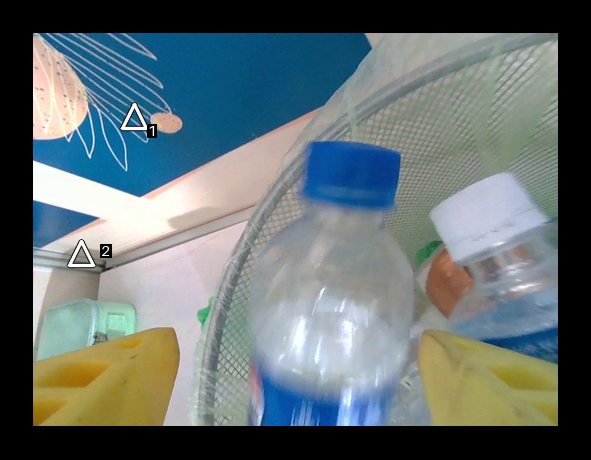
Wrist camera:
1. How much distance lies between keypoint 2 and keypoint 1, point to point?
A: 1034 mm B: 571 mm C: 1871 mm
B
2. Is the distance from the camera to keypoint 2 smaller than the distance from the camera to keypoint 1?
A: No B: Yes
A
